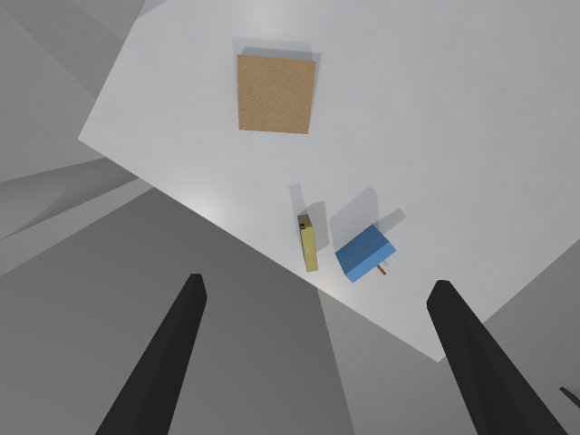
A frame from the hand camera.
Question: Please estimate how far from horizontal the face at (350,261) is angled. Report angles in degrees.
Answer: 90

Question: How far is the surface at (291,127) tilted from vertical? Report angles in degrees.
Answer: 76

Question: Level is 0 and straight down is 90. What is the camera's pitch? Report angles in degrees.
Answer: 70

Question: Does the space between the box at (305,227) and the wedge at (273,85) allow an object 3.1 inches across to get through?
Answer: Yep

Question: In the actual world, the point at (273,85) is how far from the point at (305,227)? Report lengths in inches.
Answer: 8.1

